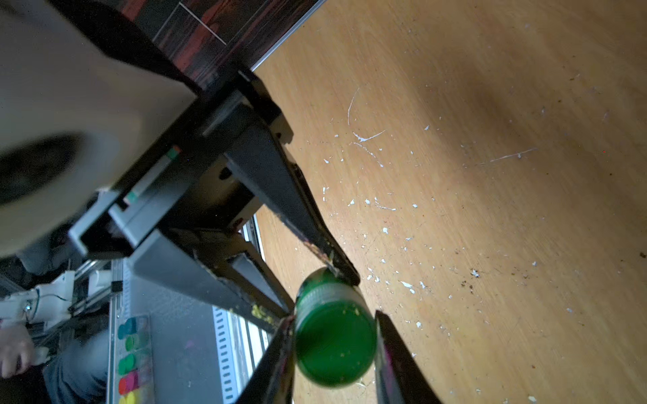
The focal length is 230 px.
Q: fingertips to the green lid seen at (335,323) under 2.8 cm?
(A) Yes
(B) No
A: A
